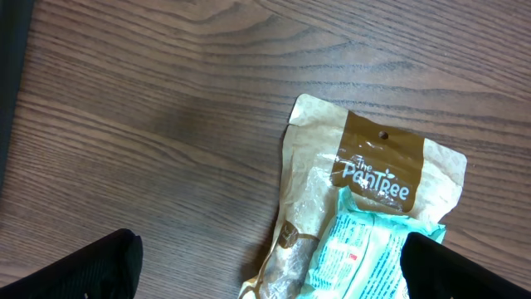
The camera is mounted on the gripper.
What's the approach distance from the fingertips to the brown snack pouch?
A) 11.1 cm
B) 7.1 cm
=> A
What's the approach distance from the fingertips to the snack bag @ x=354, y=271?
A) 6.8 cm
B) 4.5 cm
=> A
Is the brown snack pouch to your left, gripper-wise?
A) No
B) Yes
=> A
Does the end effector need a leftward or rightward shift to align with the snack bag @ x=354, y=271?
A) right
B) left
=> A
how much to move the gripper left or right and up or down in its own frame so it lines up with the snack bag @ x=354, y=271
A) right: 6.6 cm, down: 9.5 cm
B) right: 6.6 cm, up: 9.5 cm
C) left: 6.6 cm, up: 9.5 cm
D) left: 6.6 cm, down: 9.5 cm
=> A
